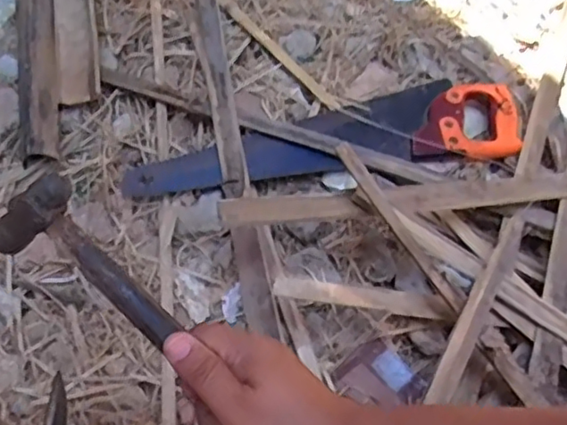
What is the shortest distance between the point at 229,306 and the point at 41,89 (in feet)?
1.224

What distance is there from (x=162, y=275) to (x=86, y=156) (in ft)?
0.636

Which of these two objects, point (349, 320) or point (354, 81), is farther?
point (354, 81)

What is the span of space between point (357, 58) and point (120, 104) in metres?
0.332

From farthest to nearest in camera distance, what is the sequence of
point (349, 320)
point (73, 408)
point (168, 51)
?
point (168, 51), point (349, 320), point (73, 408)

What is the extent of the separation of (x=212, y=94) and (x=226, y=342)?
1.546ft

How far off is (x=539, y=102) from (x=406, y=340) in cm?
37.5

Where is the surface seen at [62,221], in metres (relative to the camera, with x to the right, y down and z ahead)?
(-0.131, 0.006, 0.382)

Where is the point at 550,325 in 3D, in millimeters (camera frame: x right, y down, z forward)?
(275, 116, 653)

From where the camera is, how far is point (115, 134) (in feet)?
2.701

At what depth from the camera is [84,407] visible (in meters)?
0.634

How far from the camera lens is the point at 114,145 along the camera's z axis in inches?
32.10

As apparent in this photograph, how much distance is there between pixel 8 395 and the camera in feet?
2.137

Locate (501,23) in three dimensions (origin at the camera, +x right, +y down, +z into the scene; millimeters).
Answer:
(331, -287, 965)

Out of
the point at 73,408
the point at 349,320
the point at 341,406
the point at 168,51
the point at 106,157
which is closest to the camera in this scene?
the point at 341,406

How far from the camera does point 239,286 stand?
0.713 meters

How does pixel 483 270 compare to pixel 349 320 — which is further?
pixel 349 320

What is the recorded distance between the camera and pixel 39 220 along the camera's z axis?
0.377m

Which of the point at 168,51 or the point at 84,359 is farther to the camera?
the point at 168,51

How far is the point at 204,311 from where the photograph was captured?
0.708m

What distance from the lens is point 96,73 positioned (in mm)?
838

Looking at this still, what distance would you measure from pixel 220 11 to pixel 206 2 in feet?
0.156

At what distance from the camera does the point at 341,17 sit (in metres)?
0.930
